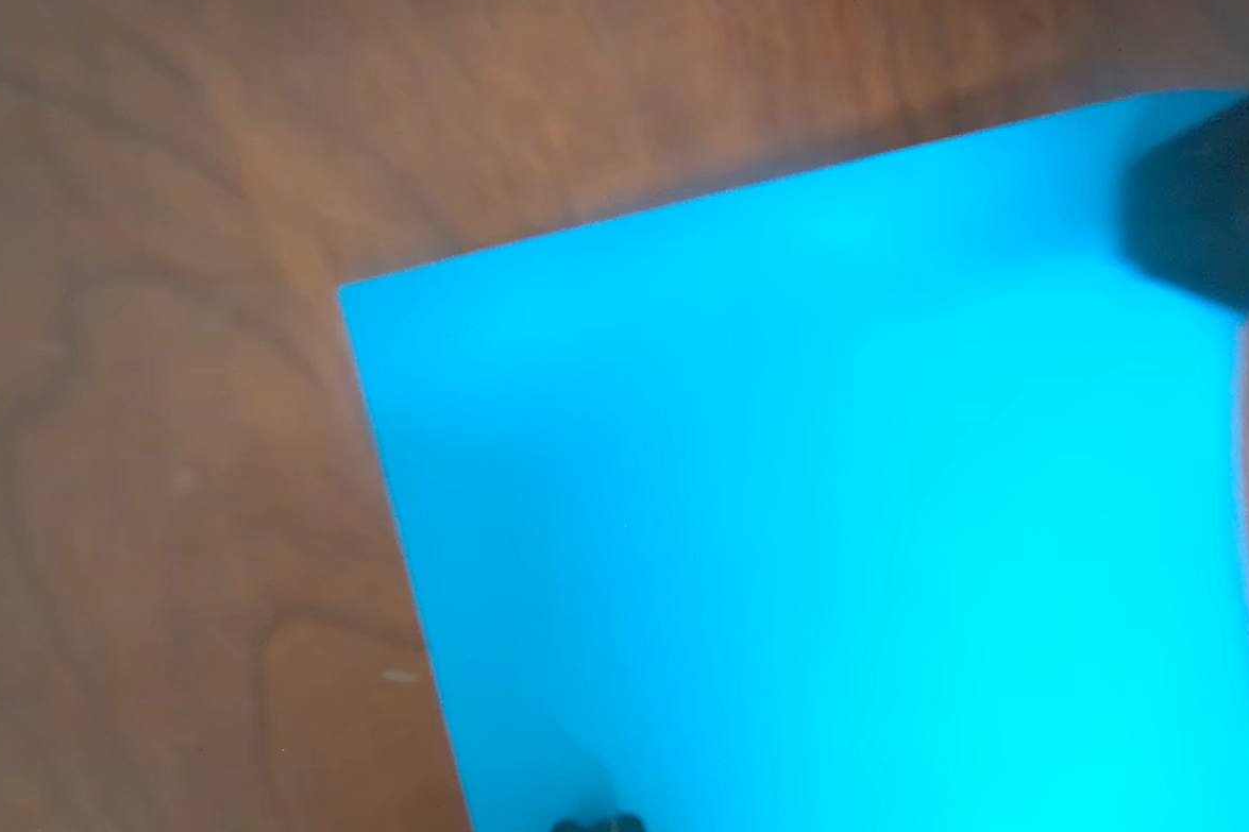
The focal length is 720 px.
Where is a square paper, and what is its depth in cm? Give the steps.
Position in the image: (810, 553)
Edge pixels: (445, 719), (1245, 529)
Size in the image = √((1245 − 445)² + (719 − 529)²) = 822 px
True size ≈ 12.1 cm
Depth = focal length × true size / size in the image = 720 × 12.1 / 822 = 10.6 cm
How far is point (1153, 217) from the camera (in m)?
0.102
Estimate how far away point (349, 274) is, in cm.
8.9
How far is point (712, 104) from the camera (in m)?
0.095
